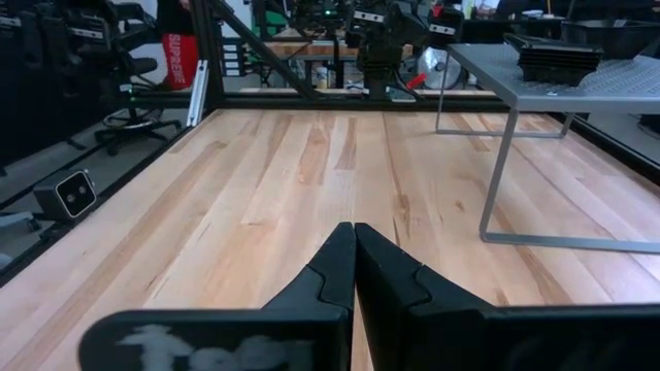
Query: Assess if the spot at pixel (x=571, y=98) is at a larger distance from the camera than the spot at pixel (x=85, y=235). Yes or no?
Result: No.
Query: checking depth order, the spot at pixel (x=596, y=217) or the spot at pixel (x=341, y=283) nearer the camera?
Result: The spot at pixel (x=341, y=283).
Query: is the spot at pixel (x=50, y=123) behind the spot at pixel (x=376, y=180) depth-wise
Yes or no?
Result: Yes.
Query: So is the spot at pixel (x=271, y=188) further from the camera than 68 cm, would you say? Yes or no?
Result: No.
